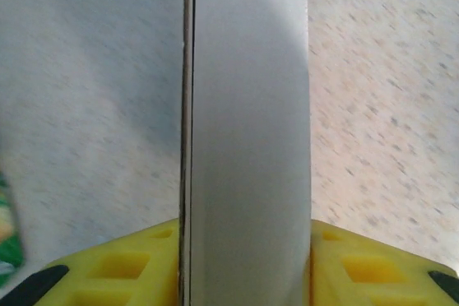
Seen from my wrist camera, is the box at [247, 111] above or below my line, and how far?
Options: down: 0.044 m | up: 0.044 m
up: 0.044 m

